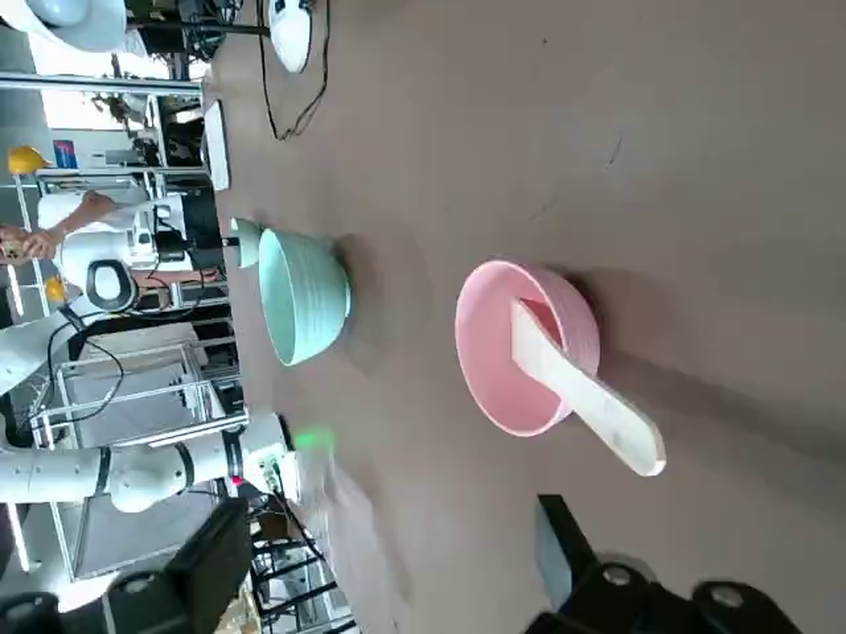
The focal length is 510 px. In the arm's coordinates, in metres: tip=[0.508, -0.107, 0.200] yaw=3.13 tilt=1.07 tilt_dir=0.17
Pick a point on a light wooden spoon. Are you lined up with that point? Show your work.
Light wooden spoon: pixel (624, 428)
Going straight down, the gripper lands at: (772, 370)
Gap right in the image: about -0.012 m
Gap up in the image: about -0.013 m
Image right, in the arm's axes = (cos(yaw), sin(yaw)) = (cos(3.13), sin(3.13)) = (-1.000, 0.012)
Image up, in the arm's axes = (-sin(yaw), cos(yaw)) = (-0.012, -1.000)
Move = gap right * image right + gap up * image up = -0.012 * (-1.000, 0.012) + (-0.013) * (-0.012, -1.000) = (0.012, 0.013) m
Goal = tip + move = (0.508, -0.107) + (0.012, 0.013) = (0.520, -0.094) m
Distance to move = sqrt(0.012^2 + 0.013^2) = 0.018 m
Lined up (within 0.02 m)? 0.018 < 0.02, so yes
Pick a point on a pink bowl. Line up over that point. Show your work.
Pink bowl: pixel (516, 402)
Going straight down, the gripper lands at: (772, 370)
Gap right in the image: about -0.147 m
Gap up in the image: about -0.068 m
Image right, in the arm's axes = (cos(yaw), sin(yaw)) = (cos(3.13), sin(3.13)) = (-1.000, 0.012)
Image up, in the arm's axes = (-sin(yaw), cos(yaw)) = (-0.012, -1.000)
Move = gap right * image right + gap up * image up = -0.147 * (-1.000, 0.012) + (-0.068) * (-0.012, -1.000) = (0.148, 0.066) m
Goal = tip + move = (0.508, -0.107) + (0.148, 0.066) = (0.656, -0.041) m
Distance to move = sqrt(0.148^2 + 0.066^2) = 0.162 m
Lined up already (within 0.02 m)? 0.162 >= 0.02, so no
